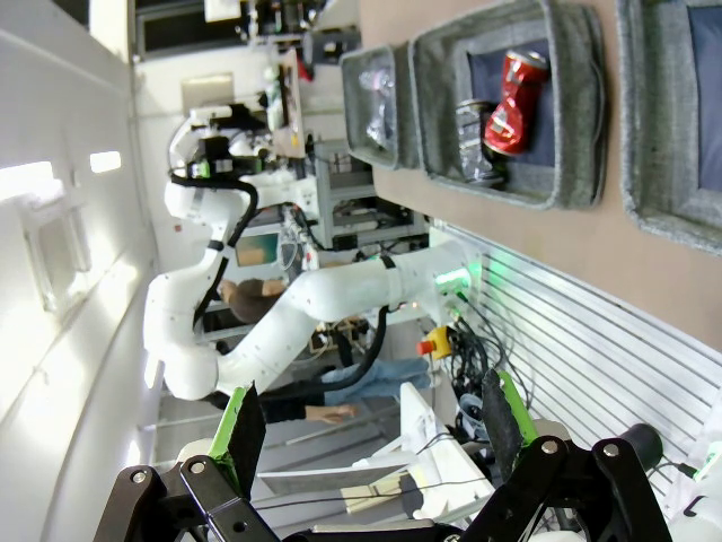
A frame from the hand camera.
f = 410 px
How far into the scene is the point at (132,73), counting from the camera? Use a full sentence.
As far as I can tell, the point at (132,73) is 4.539 m from the camera.
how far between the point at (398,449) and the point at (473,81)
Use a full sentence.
The point at (473,81) lies at a distance from the point at (398,449) of about 1.099 m.
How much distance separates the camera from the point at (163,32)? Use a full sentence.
The point at (163,32) has a depth from the camera of 4.552 m.
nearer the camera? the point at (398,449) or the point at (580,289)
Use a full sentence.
Checking the point at (398,449) against the point at (580,289), the one with less depth is the point at (580,289).
